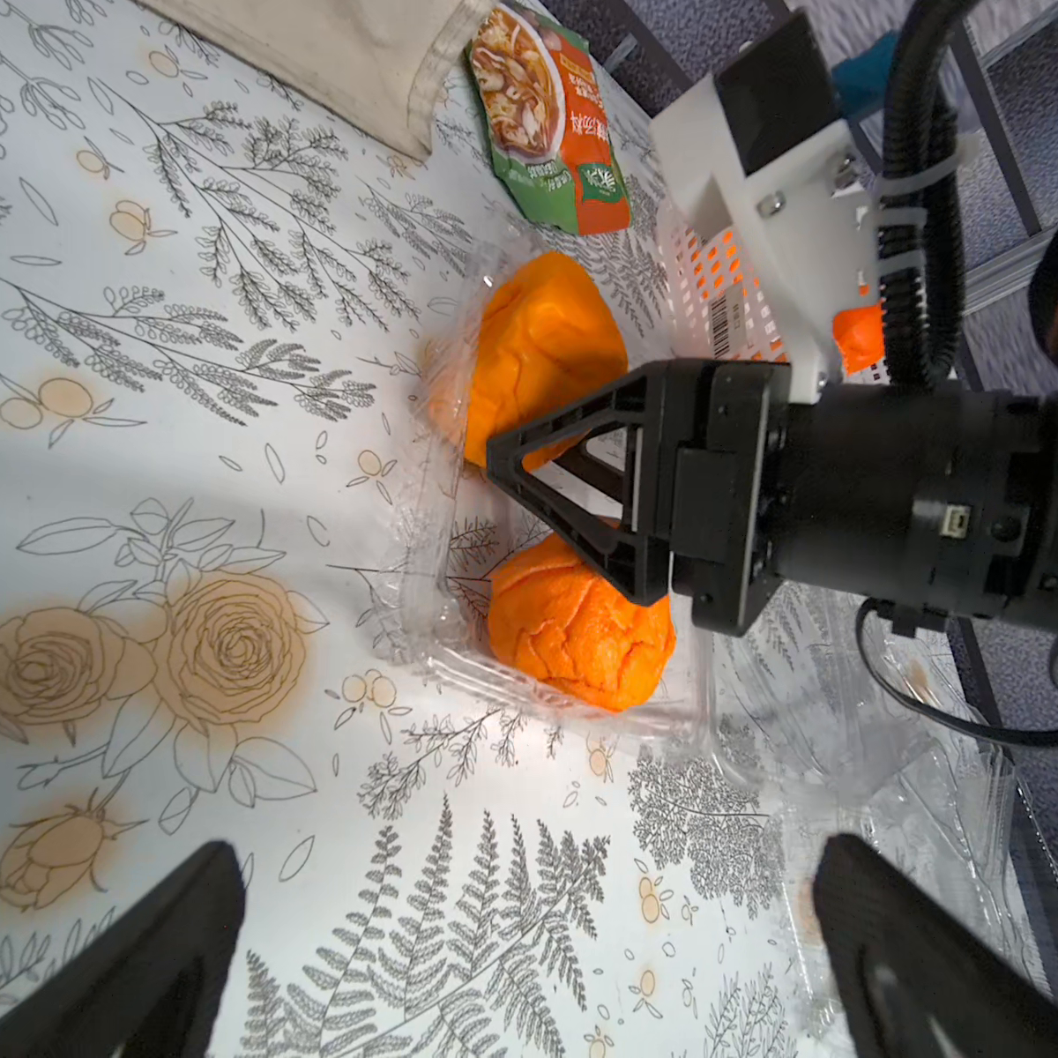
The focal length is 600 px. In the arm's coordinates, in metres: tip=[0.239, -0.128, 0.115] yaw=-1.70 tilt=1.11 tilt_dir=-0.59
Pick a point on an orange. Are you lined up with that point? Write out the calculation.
Orange: at (569, 633)
Where the gripper would land, going straight down: (279, 855)
Error right in the picture ≈ 0.065 m
Error up in the picture ≈ 0.060 m
Picture right, in the arm's axes = (cos(yaw), sin(yaw)) = (cos(-1.70), sin(-1.70)) = (-0.129, -0.992)
Picture up, in the arm's axes = (-sin(yaw), cos(yaw)) = (0.992, -0.129)
Move = error right · picture right + error up · picture up = 0.065 · (-0.129, -0.992) + 0.060 · (0.992, -0.129) = (0.051, -0.072) m
Target = tip + move = (0.239, -0.128) + (0.051, -0.072) = (0.290, -0.200) m
Length of the move = √(0.051² + (-0.072)²) = 0.088 m
Lined up (within 0.02 m)? 0.088 ≥ 0.02, so no
